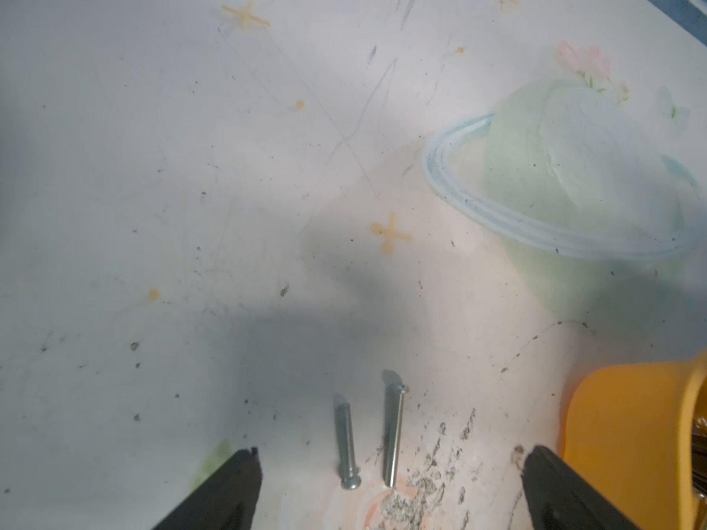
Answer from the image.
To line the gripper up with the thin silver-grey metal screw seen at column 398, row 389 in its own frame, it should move 4 millimeters to the right and 25 millimeters down.
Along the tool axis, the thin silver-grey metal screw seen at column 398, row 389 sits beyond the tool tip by 49 millimeters.
